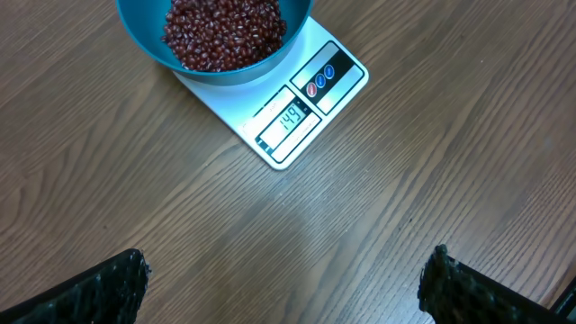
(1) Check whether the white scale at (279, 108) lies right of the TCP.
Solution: nope
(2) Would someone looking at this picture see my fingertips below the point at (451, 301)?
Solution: nope
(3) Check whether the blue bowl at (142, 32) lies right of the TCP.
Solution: nope
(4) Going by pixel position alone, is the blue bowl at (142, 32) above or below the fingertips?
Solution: above
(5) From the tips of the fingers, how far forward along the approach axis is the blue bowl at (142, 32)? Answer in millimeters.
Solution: 209 mm
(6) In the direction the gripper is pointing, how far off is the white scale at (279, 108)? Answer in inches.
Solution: 9.3 in
